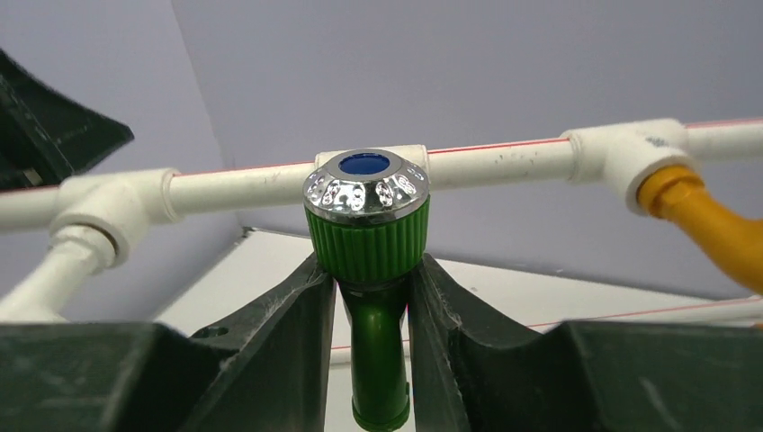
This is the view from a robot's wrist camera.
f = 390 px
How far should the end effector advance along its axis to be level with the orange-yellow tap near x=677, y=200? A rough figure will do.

4 cm

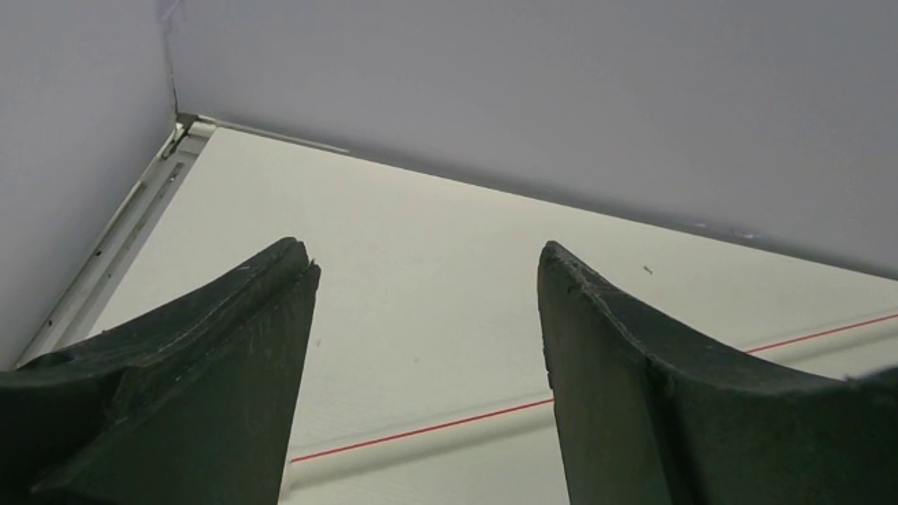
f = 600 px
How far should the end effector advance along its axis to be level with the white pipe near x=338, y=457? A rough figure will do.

4 cm

